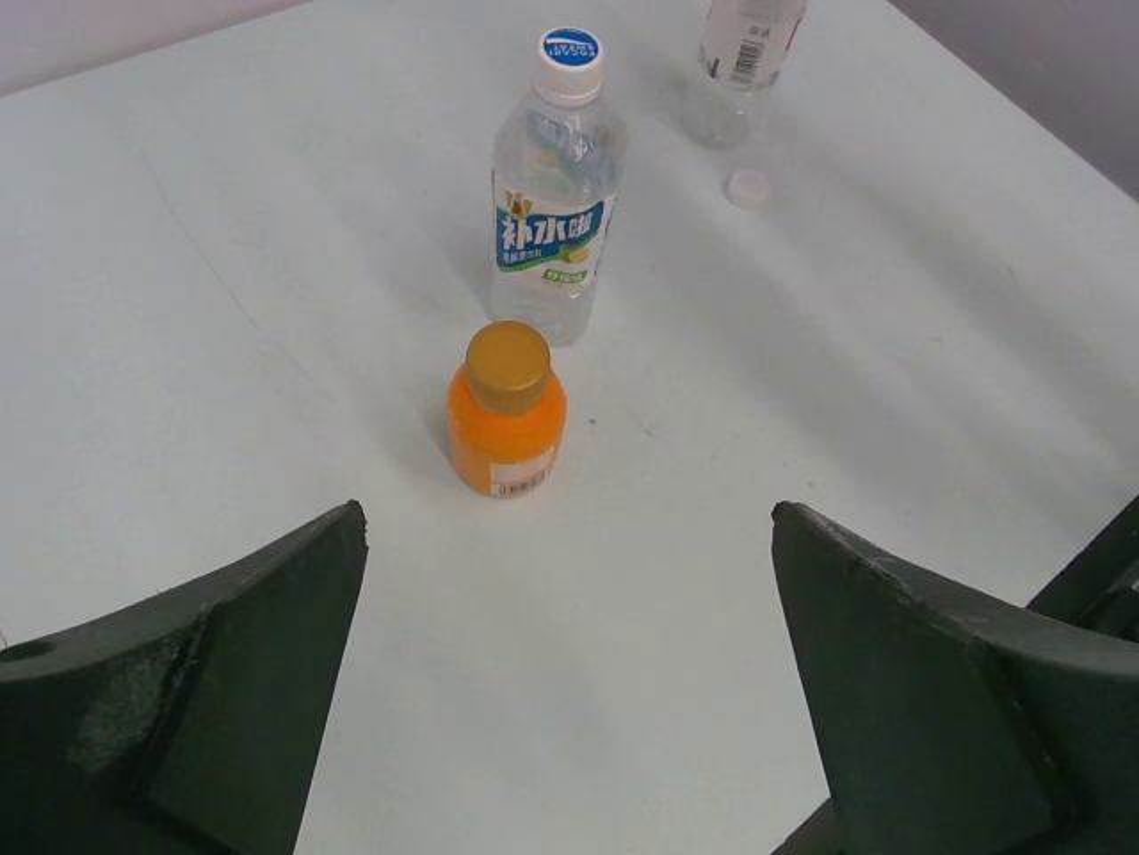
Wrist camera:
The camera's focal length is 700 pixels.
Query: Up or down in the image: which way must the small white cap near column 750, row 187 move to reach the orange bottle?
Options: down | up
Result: down
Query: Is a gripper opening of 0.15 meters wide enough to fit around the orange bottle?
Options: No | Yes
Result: Yes
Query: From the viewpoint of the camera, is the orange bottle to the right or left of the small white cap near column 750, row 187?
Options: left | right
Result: left
